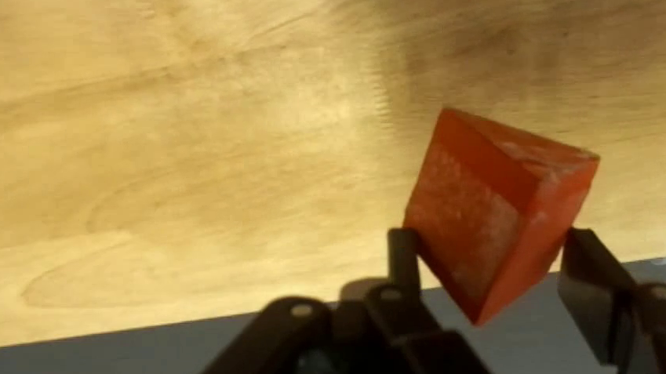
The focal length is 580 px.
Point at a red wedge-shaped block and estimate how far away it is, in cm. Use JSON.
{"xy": [488, 207], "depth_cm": 13.7}
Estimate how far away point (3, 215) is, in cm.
28.6
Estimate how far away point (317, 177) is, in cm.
27.0
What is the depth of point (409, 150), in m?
0.260
